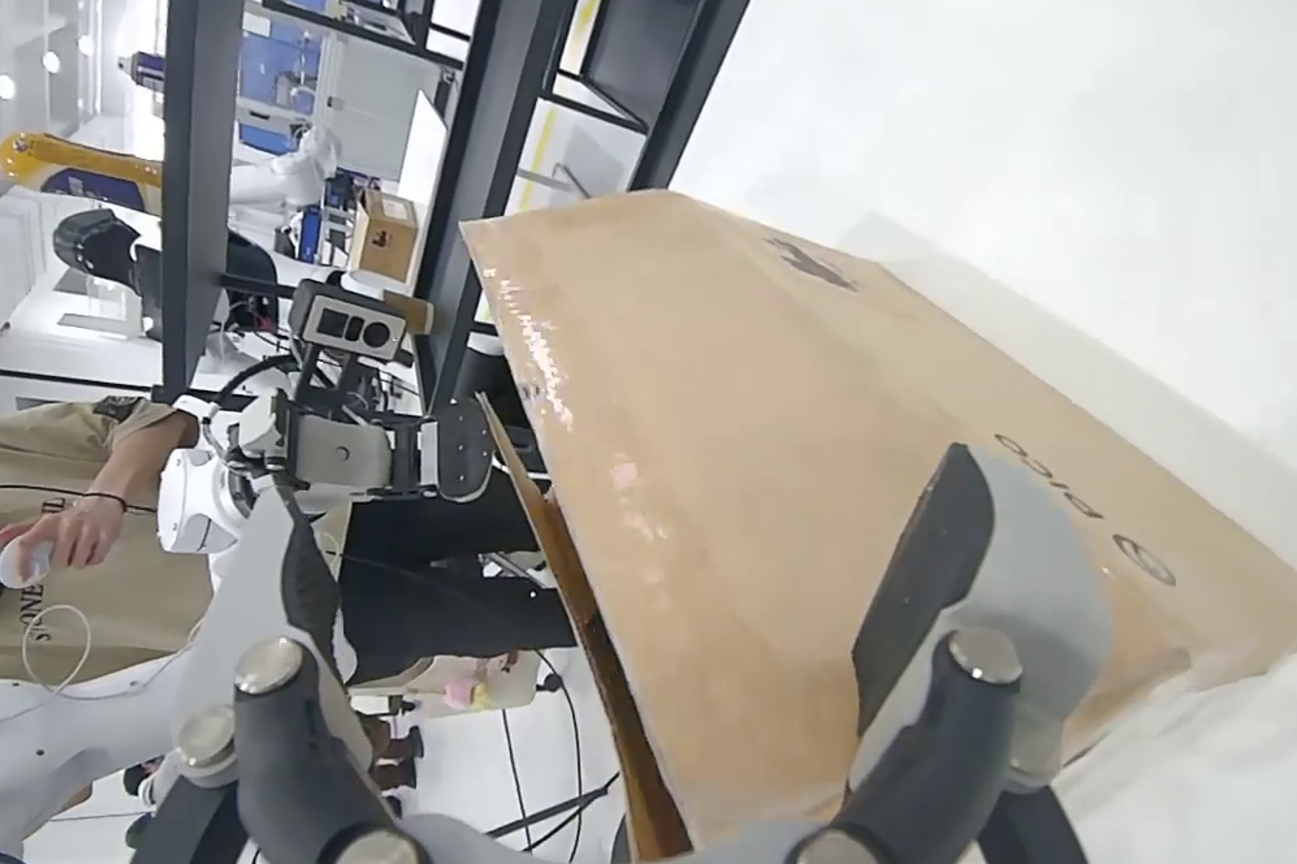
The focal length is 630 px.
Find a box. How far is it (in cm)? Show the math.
Pixel: (387, 225)
Edges: (374, 273), (395, 197)
Apparent size = √((395 - 374)² + (273 - 197)²) = 79 px
Physical size ≈ 20.8 cm
Depth = focal length · physical size / apparent size = 630 · 20.8 / 79 = 165.9 cm
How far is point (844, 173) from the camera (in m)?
0.446
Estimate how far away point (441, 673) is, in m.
1.249
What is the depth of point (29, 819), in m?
0.452
